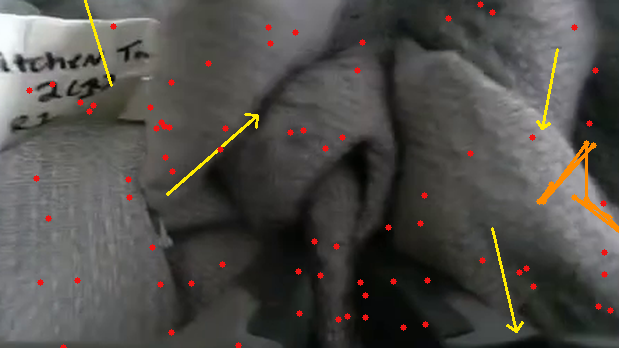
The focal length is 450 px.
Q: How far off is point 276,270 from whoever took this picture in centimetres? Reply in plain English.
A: Estimated at 8.0 centimeters.
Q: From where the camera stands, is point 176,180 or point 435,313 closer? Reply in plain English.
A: Point 435,313 is nearer.
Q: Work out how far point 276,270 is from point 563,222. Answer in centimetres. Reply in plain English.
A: It comes to 4.7 centimeters.
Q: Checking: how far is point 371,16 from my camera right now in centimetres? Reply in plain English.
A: Close to 9.7 centimeters.
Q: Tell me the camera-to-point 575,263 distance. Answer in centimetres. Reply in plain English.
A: 7.1 centimeters or so.
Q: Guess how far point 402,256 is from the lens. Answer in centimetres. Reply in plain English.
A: I'd estimate 8.9 centimeters.
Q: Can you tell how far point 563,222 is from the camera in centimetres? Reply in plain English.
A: Maybe 7.3 centimeters.
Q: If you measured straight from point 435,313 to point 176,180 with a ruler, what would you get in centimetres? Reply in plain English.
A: Somewhere around 5.5 centimeters.
